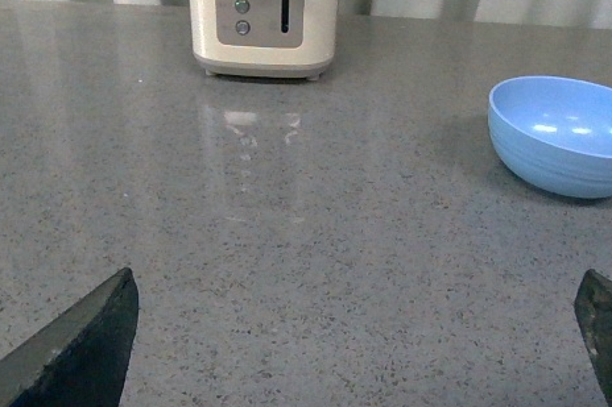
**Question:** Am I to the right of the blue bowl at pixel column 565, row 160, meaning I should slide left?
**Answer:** nope

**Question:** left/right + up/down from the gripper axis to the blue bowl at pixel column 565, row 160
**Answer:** right by 0.163 metres, then down by 0.091 metres

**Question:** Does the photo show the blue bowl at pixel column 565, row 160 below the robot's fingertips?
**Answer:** nope

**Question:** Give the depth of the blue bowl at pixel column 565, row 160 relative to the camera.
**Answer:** roughly 0.342 metres

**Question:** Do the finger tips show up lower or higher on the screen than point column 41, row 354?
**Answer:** higher

